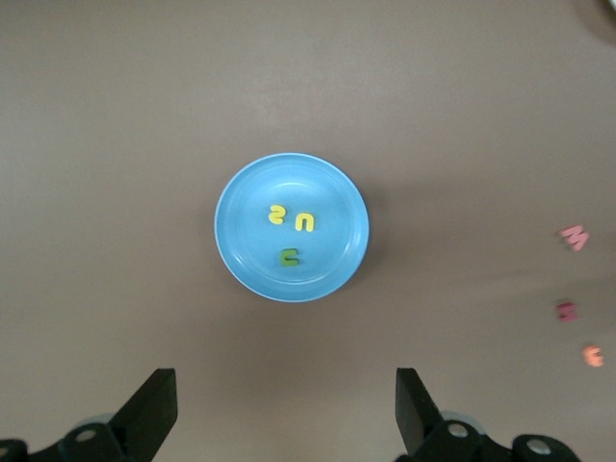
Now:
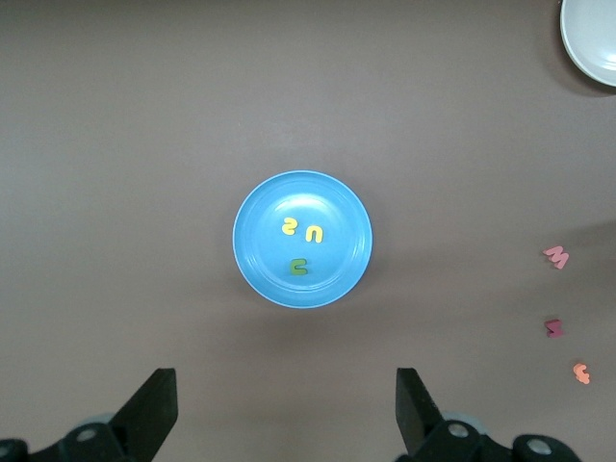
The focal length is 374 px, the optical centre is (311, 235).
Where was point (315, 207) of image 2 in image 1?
[304, 192]
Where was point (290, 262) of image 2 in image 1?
[280, 252]
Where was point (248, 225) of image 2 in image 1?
[231, 215]
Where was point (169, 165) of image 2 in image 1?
[139, 150]
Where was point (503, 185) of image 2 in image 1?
[518, 159]
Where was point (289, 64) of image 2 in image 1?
[266, 23]
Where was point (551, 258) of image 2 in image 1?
[568, 239]
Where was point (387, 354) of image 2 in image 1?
[387, 344]
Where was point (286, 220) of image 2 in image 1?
[273, 208]
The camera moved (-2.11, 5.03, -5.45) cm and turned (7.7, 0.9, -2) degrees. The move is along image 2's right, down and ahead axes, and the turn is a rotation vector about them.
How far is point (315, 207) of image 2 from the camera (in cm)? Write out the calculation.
Match in image 1: (304, 192)
Lens distortion: small
Without the rotation = (304, 192) rotated by (-7.7, -0.9, 2) degrees = (299, 242)
Parallax in y = 242 - 207 = 35 px
Pixels from centre = 242 - 235 = 7 px
Depth = (focal length · move down - pixels from centre · move ahead) / parallax = (374 · 5.03 - 7 · (-5.45)) / 35 = (1881.22 - (-38.15)) / 35 = 1919.37 / 35 = 54.8 cm
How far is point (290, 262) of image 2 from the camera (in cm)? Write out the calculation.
Match in image 1: (280, 252)
Lens distortion: small
Without the rotation = (280, 252) rotated by (-7.7, -0.9, 2) degrees = (272, 302)
Parallax in y = 302 - 262 = 40 px
Pixels from centre = 302 - 235 = 67 px
Depth = (focal length · move down - pixels from centre · move ahead) / parallax = (374 · 5.03 - 67 · (-5.45)) / 40 = (1881.22 - (-365.15)) / 40 = 2246.37 / 40 = 56.2 cm
